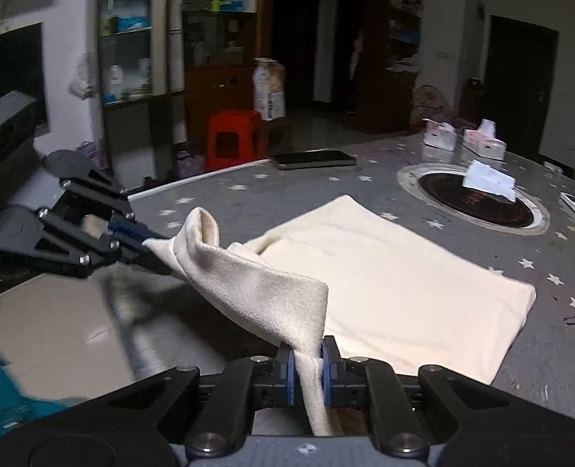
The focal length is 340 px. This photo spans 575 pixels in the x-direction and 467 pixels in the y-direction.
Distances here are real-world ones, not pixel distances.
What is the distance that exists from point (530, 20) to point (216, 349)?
5377 mm

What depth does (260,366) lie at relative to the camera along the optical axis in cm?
9.5

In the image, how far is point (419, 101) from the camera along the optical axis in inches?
153.72

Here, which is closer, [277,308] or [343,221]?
[277,308]

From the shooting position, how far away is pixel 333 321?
26.3 centimetres

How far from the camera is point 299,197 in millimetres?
500

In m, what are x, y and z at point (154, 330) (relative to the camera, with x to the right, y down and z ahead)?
(-0.115, 0.080, 0.262)

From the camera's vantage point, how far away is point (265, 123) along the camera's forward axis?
2.324 metres

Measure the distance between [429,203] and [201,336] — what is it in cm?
41.2

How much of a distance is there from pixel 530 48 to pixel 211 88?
429.3 cm

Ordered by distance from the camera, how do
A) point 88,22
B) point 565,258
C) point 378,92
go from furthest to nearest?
point 378,92, point 88,22, point 565,258

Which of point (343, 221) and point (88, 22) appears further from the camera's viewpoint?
point (88, 22)

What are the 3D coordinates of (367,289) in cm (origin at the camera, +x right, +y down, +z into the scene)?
(7.4, 5.2, 30.1)

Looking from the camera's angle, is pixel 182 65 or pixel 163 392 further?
pixel 182 65

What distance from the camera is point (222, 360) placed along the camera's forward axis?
238 mm

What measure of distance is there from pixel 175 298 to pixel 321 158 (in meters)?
0.438

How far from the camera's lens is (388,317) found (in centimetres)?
26.9

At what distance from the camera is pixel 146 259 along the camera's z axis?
0.776 feet

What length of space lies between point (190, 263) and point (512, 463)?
0.530 ft

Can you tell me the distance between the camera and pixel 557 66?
119.15 inches

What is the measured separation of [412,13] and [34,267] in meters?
4.672

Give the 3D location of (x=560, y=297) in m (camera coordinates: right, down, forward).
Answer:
(0.327, 0.070, 0.299)

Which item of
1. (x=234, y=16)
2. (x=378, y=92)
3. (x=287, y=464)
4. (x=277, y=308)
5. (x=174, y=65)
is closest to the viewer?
(x=287, y=464)
